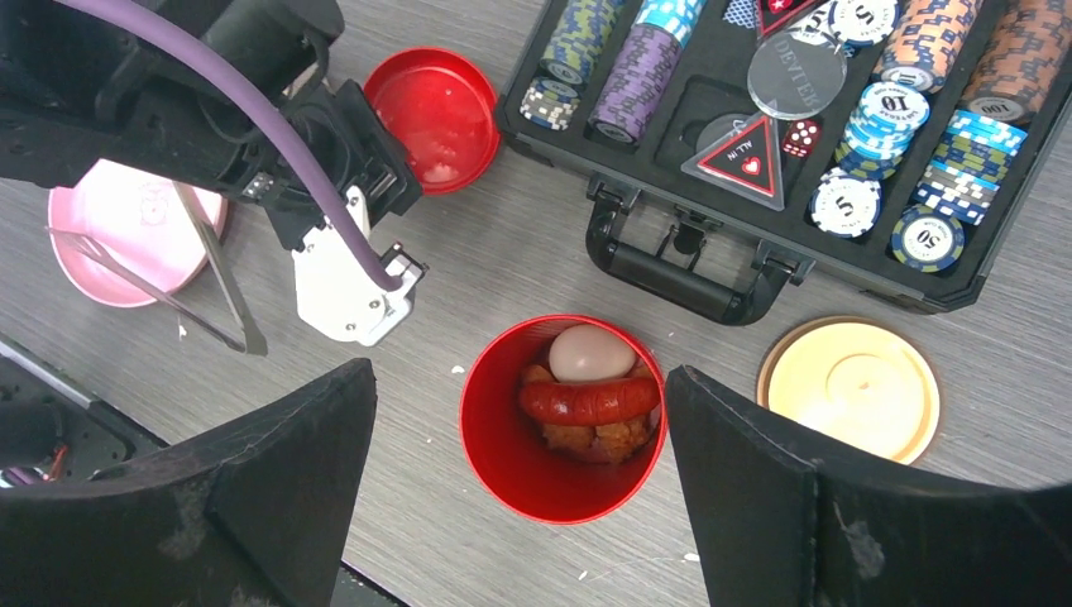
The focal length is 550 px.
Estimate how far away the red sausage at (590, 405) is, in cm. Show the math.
Real size ≈ 2.6 cm
Edges: (589, 385), (591, 425)
Size in the image = √((591 - 589)² + (425 - 385)²) = 40 px
Distance = focal length × real size / size in the image = 550 × 2.6 / 40 = 35.8 cm
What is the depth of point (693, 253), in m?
0.40
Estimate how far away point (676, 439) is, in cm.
13.9
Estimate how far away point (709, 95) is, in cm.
37.1
